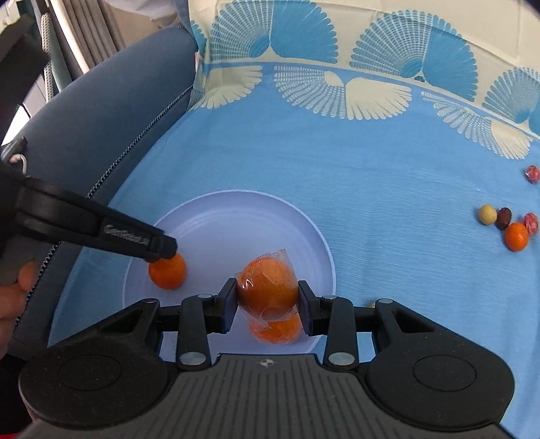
### How far from the camera would you say the blue tablecloth at (371, 189) is (centimeters)?
28.3 cm.

### Check the photo: how much farther is the surface at (206, 48) than the surface at (430, 146) (centimeters)?
12.1 cm.

### How much distance separates the camera from the surface at (372, 214) (centimeters)?
26.4 cm.

### hey which is further back, the surface at (214, 346) or the surface at (367, 35)
The surface at (367, 35).

